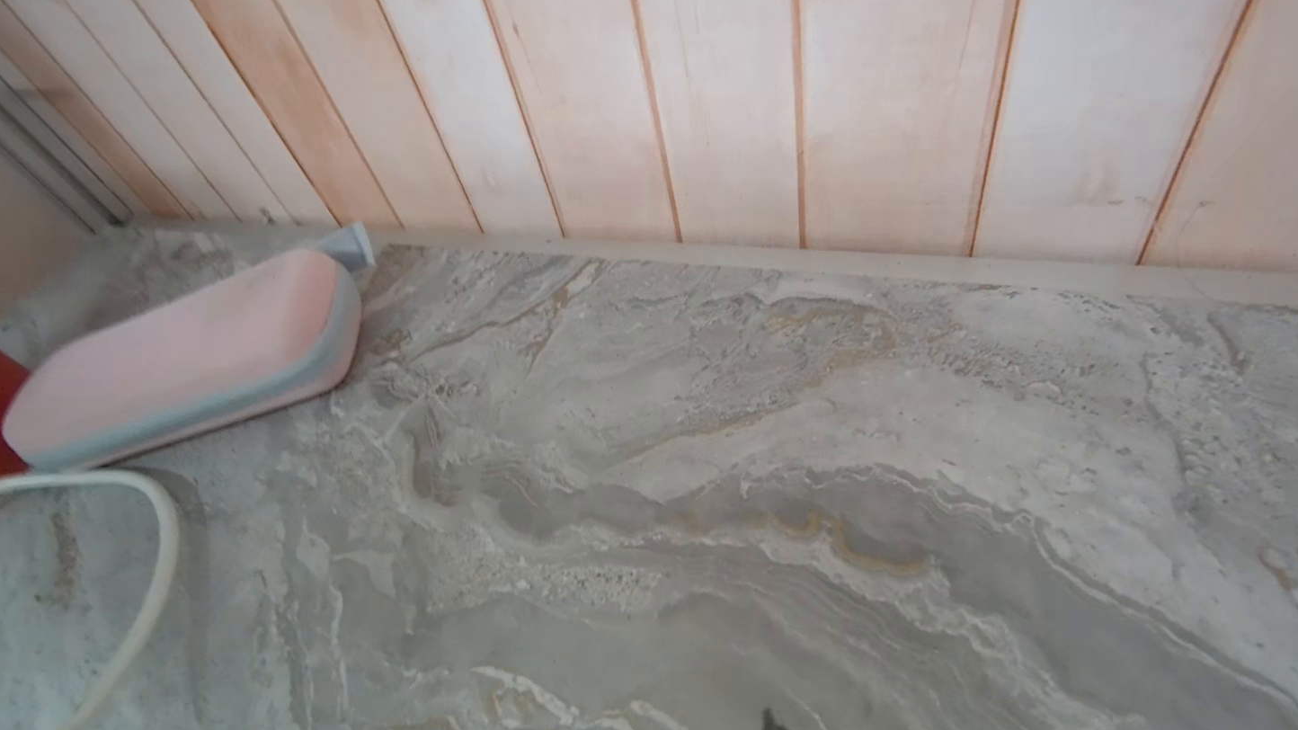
Query: The pink case width? (Unit: cm) Answer in a sentence.
Result: The true width of the pink case is 6.9 centimeters.
Query: Compute the real length of the pink case. (Unit: cm) Answer in a sentence.
Result: At its longest, the pink case measures roughly 17.9 centimeters.
Query: Depth reading at the pink case? (Unit: cm) Answer in a sentence.
Result: Measured from the camera, the pink case is 28.7 centimeters away.
